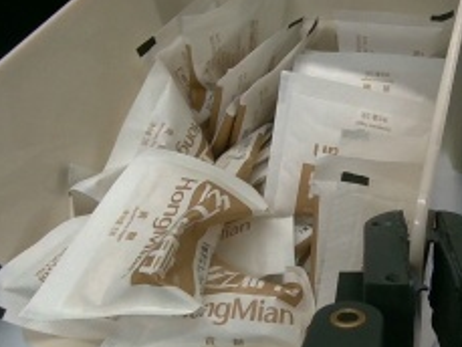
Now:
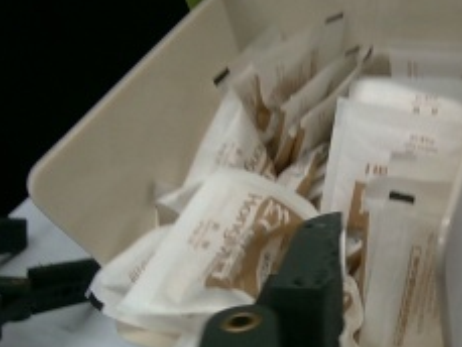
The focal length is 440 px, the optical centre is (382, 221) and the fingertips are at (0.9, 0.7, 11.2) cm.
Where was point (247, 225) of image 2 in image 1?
[181, 213]
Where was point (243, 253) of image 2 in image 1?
[176, 244]
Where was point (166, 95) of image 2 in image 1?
[77, 66]
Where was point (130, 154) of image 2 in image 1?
[33, 134]
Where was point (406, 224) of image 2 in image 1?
[361, 208]
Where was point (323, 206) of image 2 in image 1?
[268, 191]
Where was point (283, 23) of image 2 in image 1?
out of view
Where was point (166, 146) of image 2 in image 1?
[82, 126]
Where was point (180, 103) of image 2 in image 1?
[97, 76]
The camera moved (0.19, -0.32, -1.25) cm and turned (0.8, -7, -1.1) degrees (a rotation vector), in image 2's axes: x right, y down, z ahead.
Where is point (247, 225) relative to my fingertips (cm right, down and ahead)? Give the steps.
Match in image 1: (181, 213)
Lens distortion: small
Corrected for the turn = (181, 213) rotated by (-0.8, 7, 1.1) degrees = (243, 216)
Shift in y = 216 - 225 = -9 px, too small to triangulate
Depth: about 14.9 cm
Right of the camera = (x - centre x) * depth / focal length = (247 - 382) * 14.9 / 440 = -4.6 cm
Down from the camera = (y - centre y) * depth / focal length = (225 - 221) * 14.9 / 440 = 0.1 cm
Offset = (right, down, depth) - fingertips = (-4.6, 0.1, 14.9) - (0.9, 0.7, 11.2) = (-5.5, -0.6, 3.7) cm
Is that point where the fingertips would close? no
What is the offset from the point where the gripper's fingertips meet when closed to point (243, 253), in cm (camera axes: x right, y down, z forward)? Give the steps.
Match in image 1: (176, 244)
Lens distortion: small
Corrected for the turn = (176, 244) rotated by (-0.8, 7, 1.1) degrees = (238, 246)
Shift in y = 246 - 253 = -7 px, too small to triangulate
Depth: about 14.4 cm
Right of the camera = (x - centre x) * depth / focal length = (243 - 382) * 14.4 / 440 = -4.5 cm
Down from the camera = (y - centre y) * depth / focal length = (253 - 221) * 14.4 / 440 = 1.0 cm
Offset = (right, down, depth) - fingertips = (-4.5, 1.0, 14.4) - (0.9, 0.7, 11.2) = (-5.4, 0.3, 3.2) cm
Is that point where the fingertips would close? no
